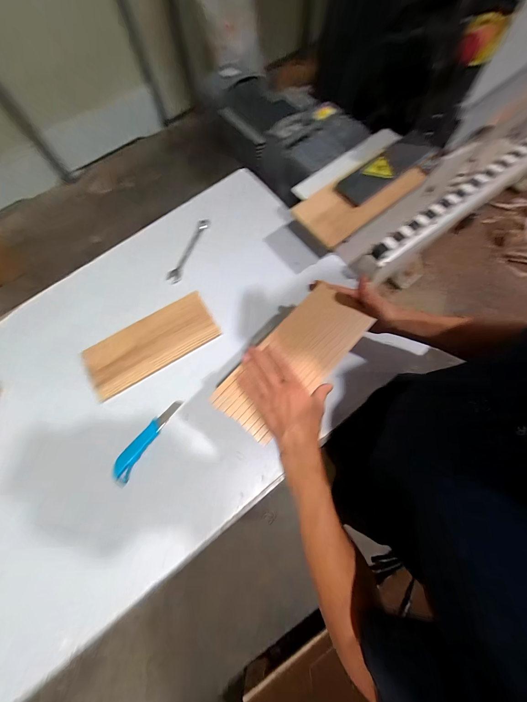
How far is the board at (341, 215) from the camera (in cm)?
60.1
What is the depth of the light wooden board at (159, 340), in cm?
59.3
